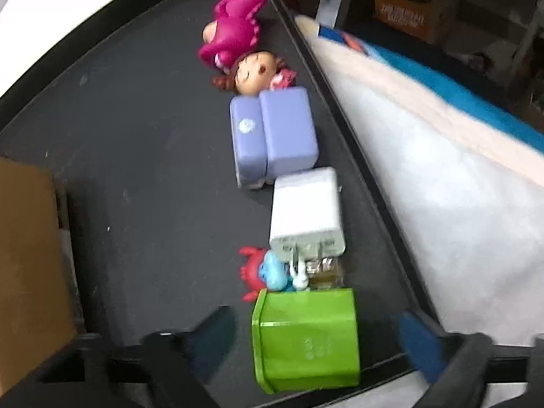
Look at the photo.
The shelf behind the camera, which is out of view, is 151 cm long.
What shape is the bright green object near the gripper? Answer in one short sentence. It is boxy with angled corners.
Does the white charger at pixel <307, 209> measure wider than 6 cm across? no
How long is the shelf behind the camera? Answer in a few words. 151 cm long
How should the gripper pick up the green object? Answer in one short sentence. Close the fingers gently on its opposite sides so it isn't squashed.
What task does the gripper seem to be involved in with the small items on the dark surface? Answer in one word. Sorting
